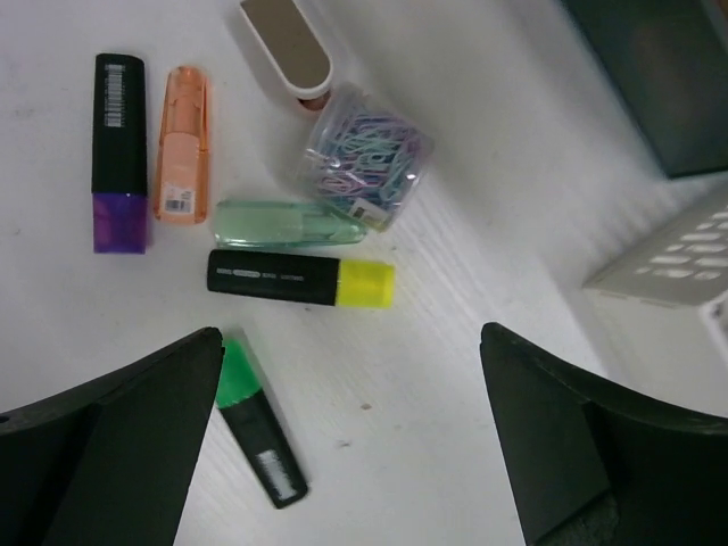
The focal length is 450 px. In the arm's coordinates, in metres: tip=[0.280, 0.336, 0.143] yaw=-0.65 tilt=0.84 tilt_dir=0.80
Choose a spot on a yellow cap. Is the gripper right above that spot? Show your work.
Yellow cap: at (365, 281)
Where the gripper would land: (332, 303)
Offset right in the image ~ 0.019 m
Offset up in the image ~ 0.012 m
Image right, in the arm's axes = (cos(yaw), sin(yaw)) = (cos(-0.65), sin(-0.65)) = (0.796, -0.605)
Image up, in the arm's axes = (-sin(yaw), cos(yaw)) = (0.605, 0.796)
Move = offset right * image right + offset up * image up = 0.019 * (0.796, -0.605) + 0.012 * (0.605, 0.796) = (0.022, -0.002) m
Target = tip + move = (0.280, 0.336) + (0.022, -0.002) = (0.302, 0.334) m
Distance to move = sqrt(0.022**2 + (-0.002)**2) = 0.022 m
Lined up (within 0.02 m)? 0.022 >= 0.02, so no
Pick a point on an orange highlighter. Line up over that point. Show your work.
Orange highlighter: at (183, 159)
Where the gripper would land: (332, 303)
Offset right in the image ~ -0.079 m
Offset up in the image ~ 0.078 m
Image right, in the arm's axes = (cos(yaw), sin(yaw)) = (cos(-0.65), sin(-0.65)) = (0.796, -0.605)
Image up, in the arm's axes = (-sin(yaw), cos(yaw)) = (0.605, 0.796)
Move = offset right * image right + offset up * image up = -0.079 * (0.796, -0.605) + 0.078 * (0.605, 0.796) = (-0.016, 0.110) m
Target = tip + move = (0.280, 0.336) + (-0.016, 0.110) = (0.264, 0.446) m
Distance to move = sqrt((-0.016)**2 + 0.110**2) = 0.111 m
Lined up before moving (within 0.02 m)? 0.111 >= 0.02, so no
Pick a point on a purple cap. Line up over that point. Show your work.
Purple cap: at (120, 213)
Where the gripper would land: (332, 303)
Offset right in the image ~ -0.112 m
Offset up in the image ~ 0.049 m
Image right, in the arm's axes = (cos(yaw), sin(yaw)) = (cos(-0.65), sin(-0.65)) = (0.796, -0.605)
Image up, in the arm's axes = (-sin(yaw), cos(yaw)) = (0.605, 0.796)
Move = offset right * image right + offset up * image up = -0.112 * (0.796, -0.605) + 0.049 * (0.605, 0.796) = (-0.060, 0.107) m
Target = tip + move = (0.280, 0.336) + (-0.060, 0.107) = (0.220, 0.443) m
Distance to move = sqrt((-0.060)**2 + 0.107**2) = 0.123 m
Lined up before moving (within 0.02 m)? 0.123 >= 0.02, so no
